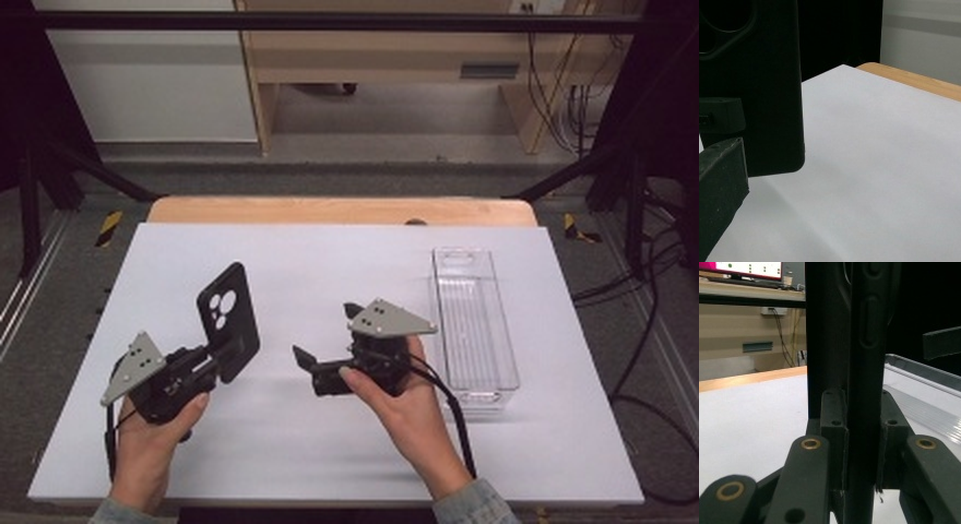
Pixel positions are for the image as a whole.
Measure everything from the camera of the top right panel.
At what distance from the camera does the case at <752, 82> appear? roughly 15.9 cm
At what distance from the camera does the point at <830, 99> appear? roughly 45.5 cm
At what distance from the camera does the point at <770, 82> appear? roughly 16.1 cm
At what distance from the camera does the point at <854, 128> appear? roughly 37.4 cm
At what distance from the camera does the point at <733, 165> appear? roughly 7.4 cm
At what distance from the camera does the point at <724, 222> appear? roughly 6.9 cm
